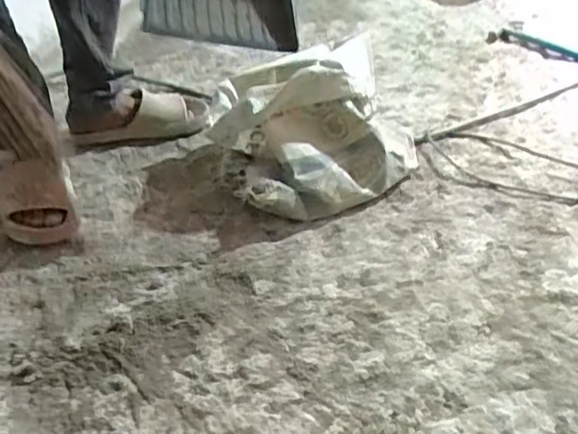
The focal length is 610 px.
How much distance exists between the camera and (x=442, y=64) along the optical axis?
5.145ft

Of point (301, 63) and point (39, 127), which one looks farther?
point (301, 63)

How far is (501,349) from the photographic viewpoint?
89.6 cm

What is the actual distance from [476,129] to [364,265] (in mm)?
498

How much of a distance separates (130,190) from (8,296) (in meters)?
0.297

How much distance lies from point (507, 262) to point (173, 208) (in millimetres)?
597

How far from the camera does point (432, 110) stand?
139.7 cm

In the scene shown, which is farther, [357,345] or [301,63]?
[301,63]

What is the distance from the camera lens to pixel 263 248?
41.17 inches

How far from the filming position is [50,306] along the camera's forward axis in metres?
0.947

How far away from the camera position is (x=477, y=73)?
1.534 metres

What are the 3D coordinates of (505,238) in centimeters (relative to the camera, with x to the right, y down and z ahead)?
(39.3, 3.9, 107.9)

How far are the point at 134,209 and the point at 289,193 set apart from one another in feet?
0.968

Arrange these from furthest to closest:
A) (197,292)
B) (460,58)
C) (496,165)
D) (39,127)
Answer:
(460,58) > (496,165) > (197,292) > (39,127)

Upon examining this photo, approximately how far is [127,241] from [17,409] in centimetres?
32.8

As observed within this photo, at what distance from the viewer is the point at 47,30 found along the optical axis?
1.348 metres

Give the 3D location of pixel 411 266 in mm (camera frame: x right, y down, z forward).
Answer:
(210, 85, 1030)

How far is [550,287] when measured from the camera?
3.258 ft

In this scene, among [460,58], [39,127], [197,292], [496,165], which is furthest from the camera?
[460,58]

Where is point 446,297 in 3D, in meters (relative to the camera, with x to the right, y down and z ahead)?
(0.258, 0.132, 0.978)

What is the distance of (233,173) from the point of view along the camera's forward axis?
1.138 m

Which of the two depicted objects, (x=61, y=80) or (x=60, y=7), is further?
(x=61, y=80)

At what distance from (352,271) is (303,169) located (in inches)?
7.88
